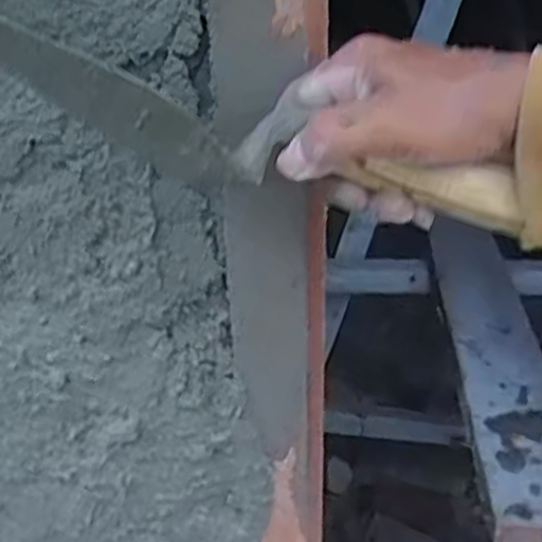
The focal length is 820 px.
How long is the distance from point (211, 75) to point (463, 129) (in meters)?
0.13

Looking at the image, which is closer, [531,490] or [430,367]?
[531,490]

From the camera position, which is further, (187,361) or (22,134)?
(187,361)

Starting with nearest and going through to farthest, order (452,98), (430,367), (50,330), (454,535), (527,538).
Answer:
(452,98) < (50,330) < (527,538) < (454,535) < (430,367)

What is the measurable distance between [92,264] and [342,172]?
0.582 ft

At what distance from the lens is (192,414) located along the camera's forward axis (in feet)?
1.80

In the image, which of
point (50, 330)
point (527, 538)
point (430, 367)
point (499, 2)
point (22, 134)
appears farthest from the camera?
point (430, 367)

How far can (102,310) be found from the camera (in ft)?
1.66

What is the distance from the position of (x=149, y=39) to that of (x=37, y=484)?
34.9 centimetres

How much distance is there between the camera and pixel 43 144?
0.45 m

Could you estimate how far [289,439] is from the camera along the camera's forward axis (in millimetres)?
557

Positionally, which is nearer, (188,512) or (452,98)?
(452,98)

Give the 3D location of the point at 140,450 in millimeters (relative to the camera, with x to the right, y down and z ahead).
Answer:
(-89, 123, 567)

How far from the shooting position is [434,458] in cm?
175.9

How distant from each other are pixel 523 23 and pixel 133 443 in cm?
114.0

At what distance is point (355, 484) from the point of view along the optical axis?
6.017ft

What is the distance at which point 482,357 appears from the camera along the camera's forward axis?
110.8cm

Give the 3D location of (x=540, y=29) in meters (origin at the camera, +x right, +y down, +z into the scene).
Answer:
(0.468, -0.420, 1.418)

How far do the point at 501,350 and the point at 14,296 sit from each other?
779 mm

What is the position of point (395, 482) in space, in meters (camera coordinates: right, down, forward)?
(0.269, 0.457, 1.808)

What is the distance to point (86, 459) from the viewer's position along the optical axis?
0.58 m

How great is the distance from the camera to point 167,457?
1.870ft
